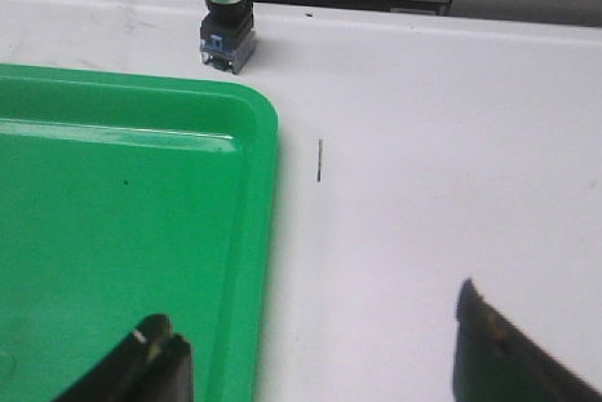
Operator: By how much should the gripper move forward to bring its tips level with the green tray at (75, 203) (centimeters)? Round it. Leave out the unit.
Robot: 26
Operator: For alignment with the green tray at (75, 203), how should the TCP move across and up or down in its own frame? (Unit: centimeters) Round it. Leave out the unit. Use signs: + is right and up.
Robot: (-15, -8)
